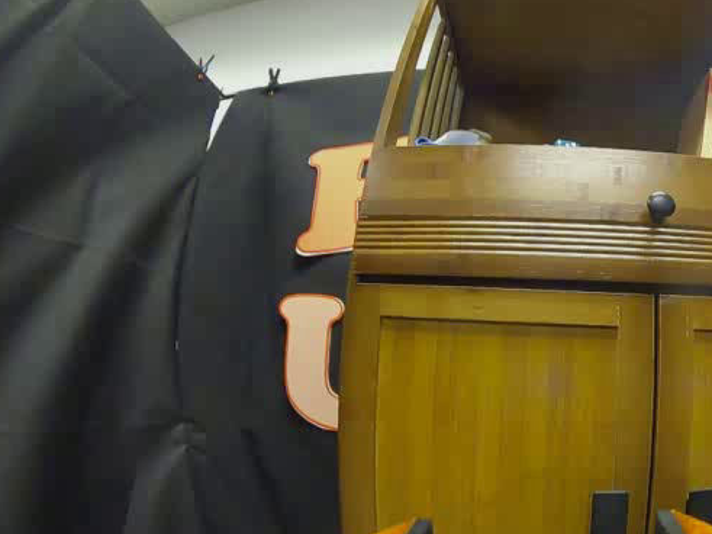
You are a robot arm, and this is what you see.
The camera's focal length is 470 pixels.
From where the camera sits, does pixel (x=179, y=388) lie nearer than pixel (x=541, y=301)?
No
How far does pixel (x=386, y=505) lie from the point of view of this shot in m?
0.364 m
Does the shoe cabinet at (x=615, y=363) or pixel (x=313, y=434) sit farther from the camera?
Pixel (x=313, y=434)
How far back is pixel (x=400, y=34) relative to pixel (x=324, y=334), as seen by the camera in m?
0.475 m
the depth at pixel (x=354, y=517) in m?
0.370 m
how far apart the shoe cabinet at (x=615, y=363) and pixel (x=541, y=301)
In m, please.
0.087 m
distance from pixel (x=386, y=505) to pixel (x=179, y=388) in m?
0.758 m
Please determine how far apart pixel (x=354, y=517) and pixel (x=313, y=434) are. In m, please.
0.610 m
